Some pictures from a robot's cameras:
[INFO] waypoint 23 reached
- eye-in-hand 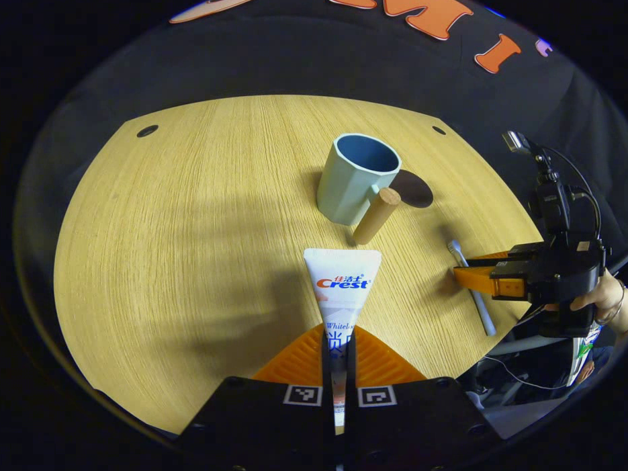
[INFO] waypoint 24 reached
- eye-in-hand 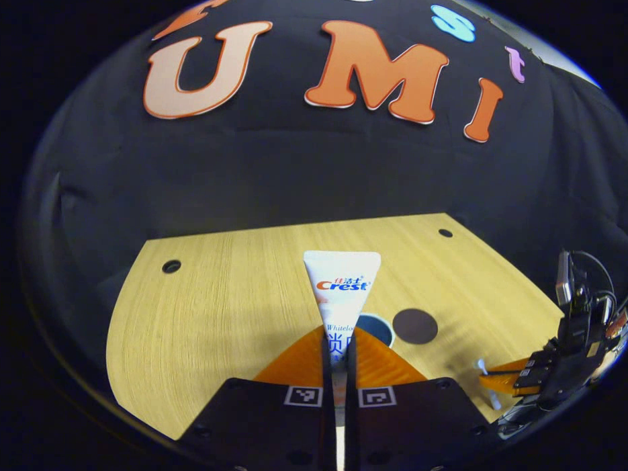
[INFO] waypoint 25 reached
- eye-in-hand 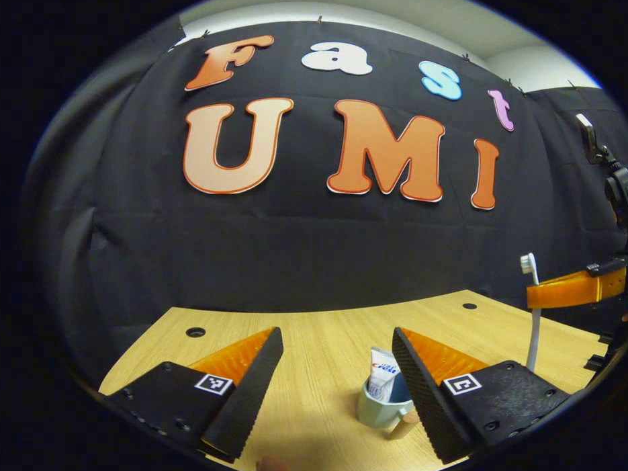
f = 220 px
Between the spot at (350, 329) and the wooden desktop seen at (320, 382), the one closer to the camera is the wooden desktop seen at (320, 382).
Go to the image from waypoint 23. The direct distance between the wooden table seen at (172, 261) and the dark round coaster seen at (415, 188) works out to 379 millimeters.
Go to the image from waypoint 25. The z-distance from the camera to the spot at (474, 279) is 670 millimeters.
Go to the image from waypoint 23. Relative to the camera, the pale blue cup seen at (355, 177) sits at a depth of 193 millimeters.
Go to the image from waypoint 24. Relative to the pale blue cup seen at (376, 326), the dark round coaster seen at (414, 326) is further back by 74 millimeters.
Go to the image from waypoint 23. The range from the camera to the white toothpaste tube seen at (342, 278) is 118 millimeters.
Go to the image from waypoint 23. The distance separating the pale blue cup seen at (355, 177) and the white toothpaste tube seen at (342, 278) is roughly 119 millimeters.
